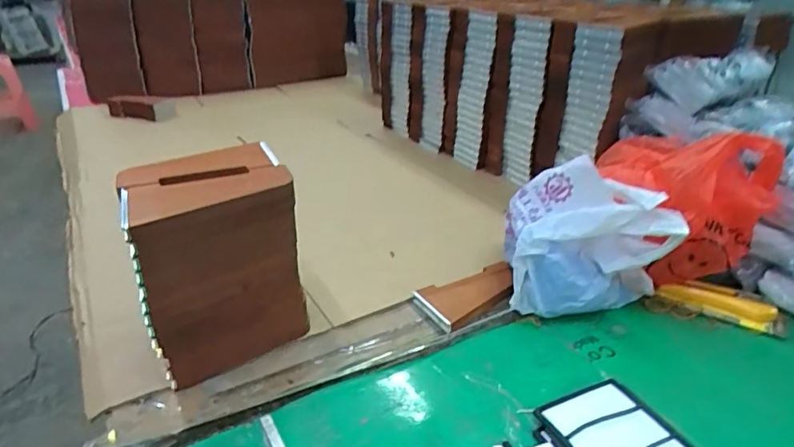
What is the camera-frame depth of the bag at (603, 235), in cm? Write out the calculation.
Edges: (505, 233), (688, 233)
Physical span across the line of sight ≈ 23.0 cm
Span in the image = 688 − 505 = 183 px
Focal length ≈ 510 px
Depth = focal length × physical span / span in the image = 510 × 23.0 / 183 = 64.1 cm
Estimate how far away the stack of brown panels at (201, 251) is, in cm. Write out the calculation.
Edges: (196, 154), (241, 365)
Physical span across the line of sight ≈ 22.7 cm
Span in the image = √((241 − 196)² + (365 − 154)²) = 216 px
Depth = focal length × physical span / span in the image = 510 × 22.7 / 216 = 53.6 cm
